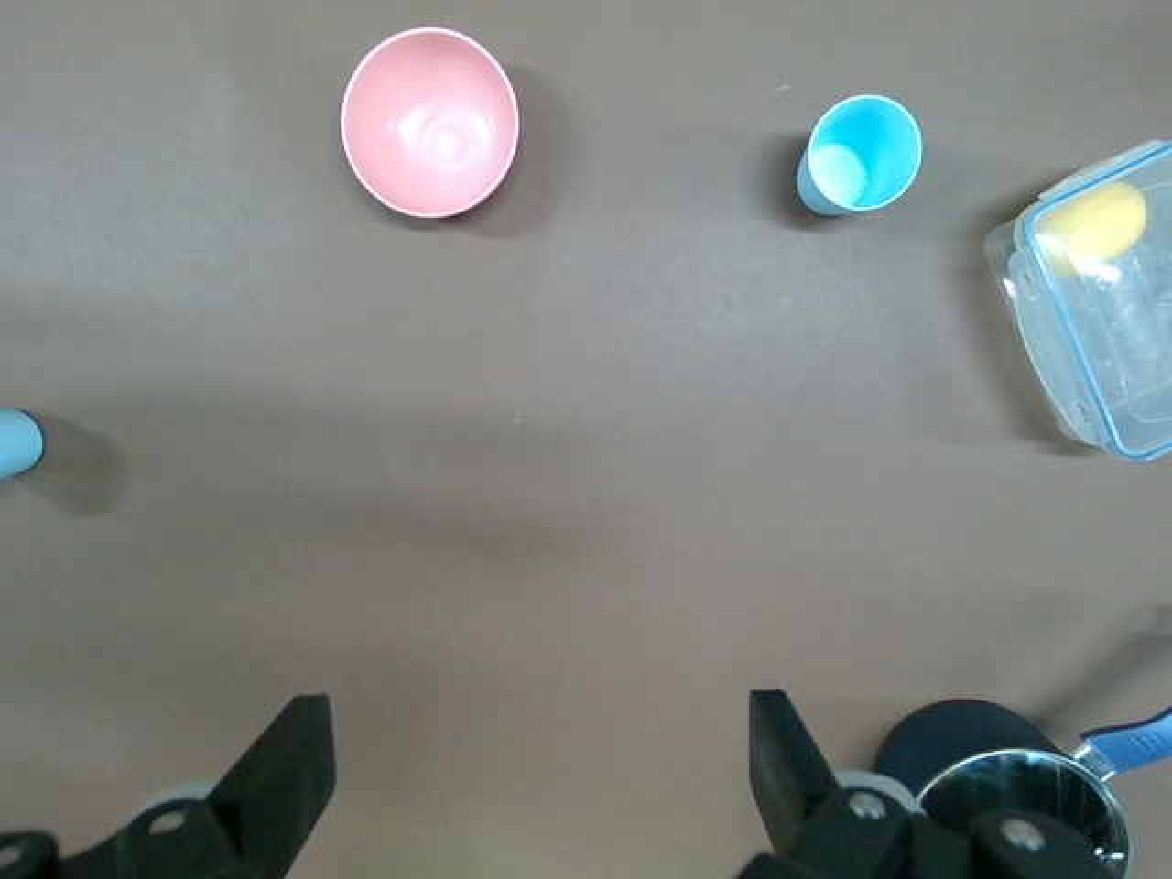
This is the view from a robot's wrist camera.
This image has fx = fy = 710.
Does a rightward nudge carry the cup toward the centre or away from the centre of the image?
away from the centre
Suppose the cup gets flicked horizontally so it crosses the whole picture before leaving. Does it go left or right?
left
